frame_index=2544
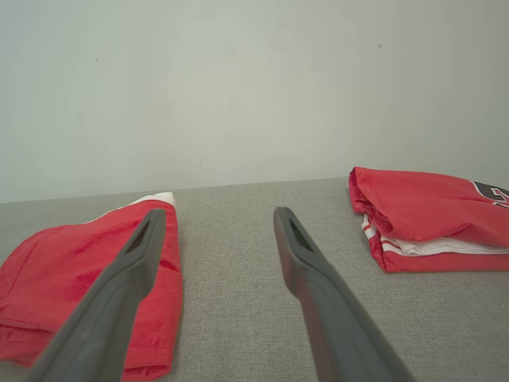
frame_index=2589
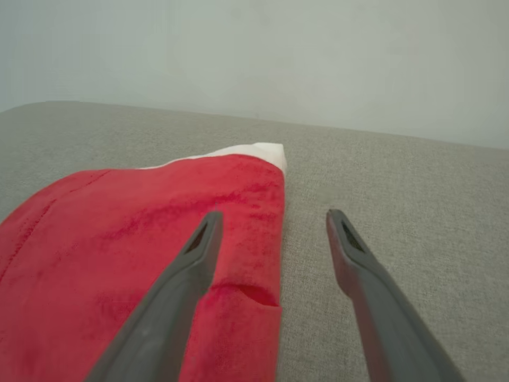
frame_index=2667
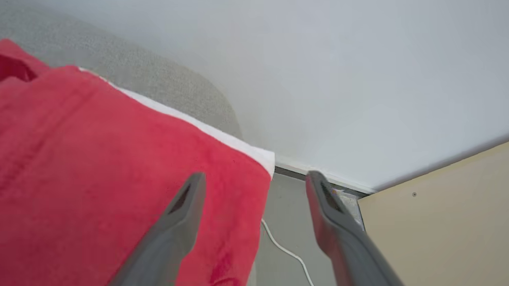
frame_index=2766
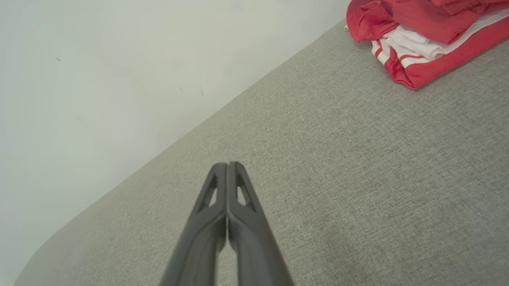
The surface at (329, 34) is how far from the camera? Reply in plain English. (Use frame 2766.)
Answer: Along the camera's viewing axis, the surface at (329, 34) is 16.9 inches out.
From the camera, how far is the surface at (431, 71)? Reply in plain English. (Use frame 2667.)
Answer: The depth of the surface at (431, 71) is 17.6 inches.
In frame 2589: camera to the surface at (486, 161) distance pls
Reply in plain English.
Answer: The distance from the camera to the surface at (486, 161) is 8.7 inches.
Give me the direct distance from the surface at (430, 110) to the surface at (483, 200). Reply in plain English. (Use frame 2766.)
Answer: The estimated distance from the surface at (483, 200) to the surface at (430, 110) is 3.2 inches.
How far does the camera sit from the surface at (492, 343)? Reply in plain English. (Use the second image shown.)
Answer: The surface at (492, 343) has a depth from the camera of 4.3 inches.
